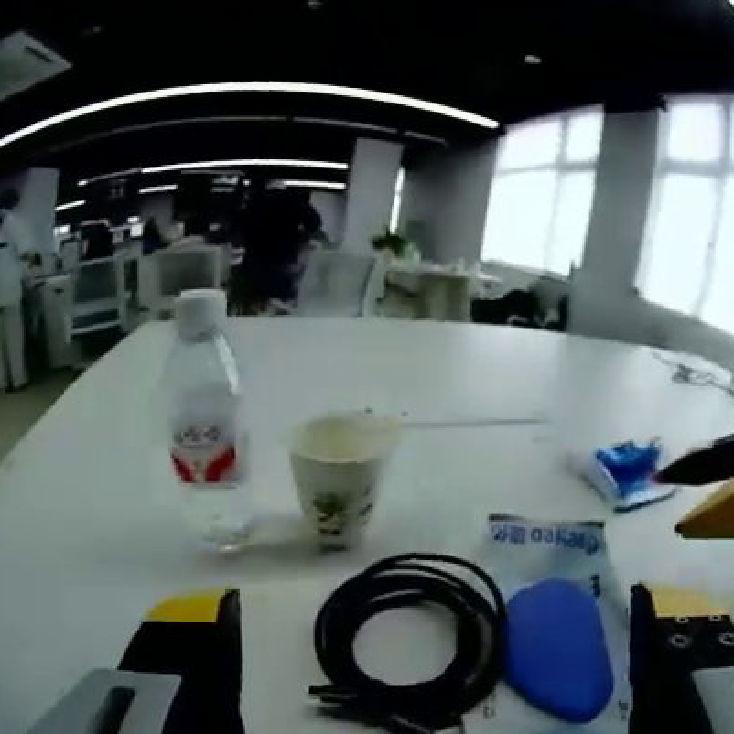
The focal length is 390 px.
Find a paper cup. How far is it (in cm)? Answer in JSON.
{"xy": [341, 474], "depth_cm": 23.5}
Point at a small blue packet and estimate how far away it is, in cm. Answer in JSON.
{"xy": [628, 469], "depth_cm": 39.8}
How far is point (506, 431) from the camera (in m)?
0.49
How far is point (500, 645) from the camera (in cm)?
19.7
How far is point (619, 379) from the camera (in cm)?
82.2
